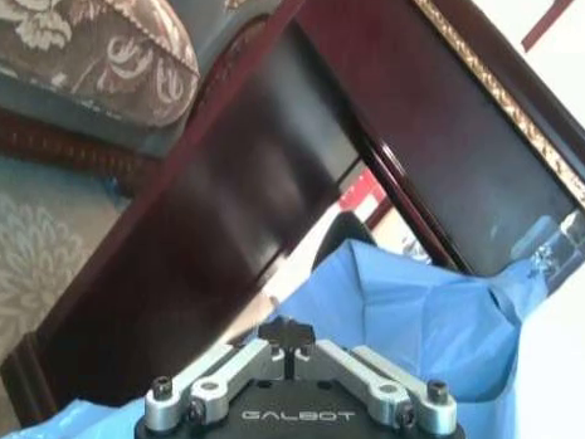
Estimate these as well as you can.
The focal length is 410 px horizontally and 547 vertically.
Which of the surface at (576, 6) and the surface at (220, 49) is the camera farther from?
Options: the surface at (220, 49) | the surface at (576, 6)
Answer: the surface at (576, 6)
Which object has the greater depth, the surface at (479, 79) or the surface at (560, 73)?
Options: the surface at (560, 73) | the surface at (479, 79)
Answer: the surface at (560, 73)
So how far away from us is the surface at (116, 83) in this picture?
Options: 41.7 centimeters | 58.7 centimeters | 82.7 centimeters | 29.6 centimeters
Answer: 82.7 centimeters
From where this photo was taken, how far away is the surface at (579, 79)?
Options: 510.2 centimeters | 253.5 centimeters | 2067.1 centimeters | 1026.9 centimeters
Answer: 253.5 centimeters
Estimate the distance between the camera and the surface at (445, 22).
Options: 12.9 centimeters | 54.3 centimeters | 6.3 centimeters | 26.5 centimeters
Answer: 54.3 centimeters
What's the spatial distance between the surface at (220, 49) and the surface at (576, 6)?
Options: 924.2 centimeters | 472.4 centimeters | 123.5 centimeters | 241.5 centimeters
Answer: 241.5 centimeters
